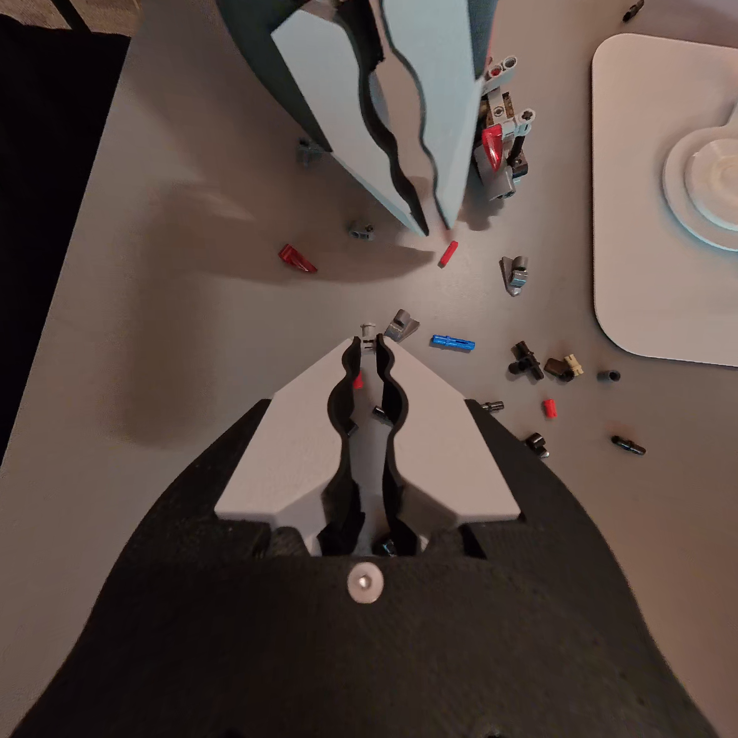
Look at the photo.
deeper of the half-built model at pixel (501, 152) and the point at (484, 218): the point at (484, 218)
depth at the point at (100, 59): 26.4cm
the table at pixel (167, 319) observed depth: 17.2cm
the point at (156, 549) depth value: 5.7cm
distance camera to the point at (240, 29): 10.9cm
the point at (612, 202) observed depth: 19.4cm
